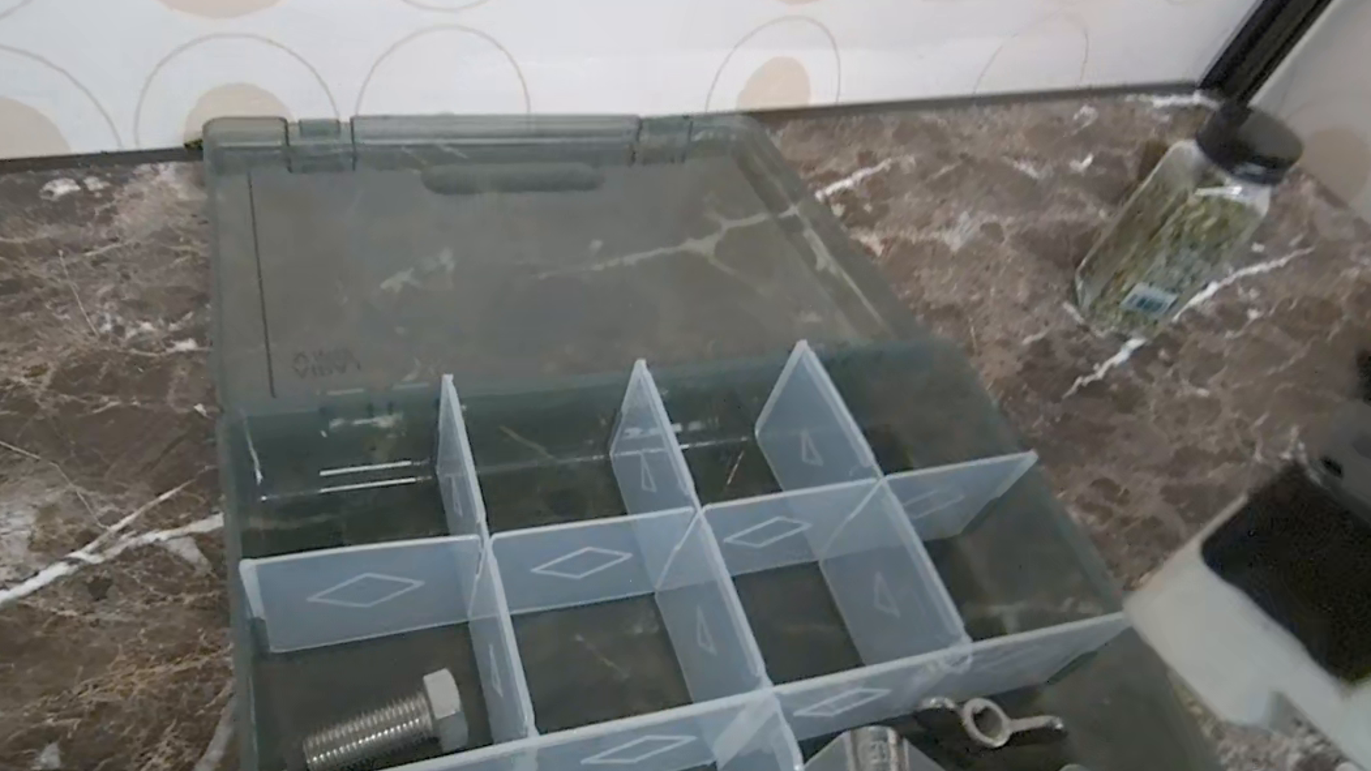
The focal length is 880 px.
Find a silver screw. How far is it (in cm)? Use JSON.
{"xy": [427, 716], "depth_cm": 27.8}
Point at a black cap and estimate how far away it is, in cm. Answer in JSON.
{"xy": [1245, 141], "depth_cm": 40.7}
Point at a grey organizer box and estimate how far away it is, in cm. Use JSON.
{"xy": [697, 559], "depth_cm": 29.4}
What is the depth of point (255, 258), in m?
0.397
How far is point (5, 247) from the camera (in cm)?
37.9
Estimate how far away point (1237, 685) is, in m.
0.157
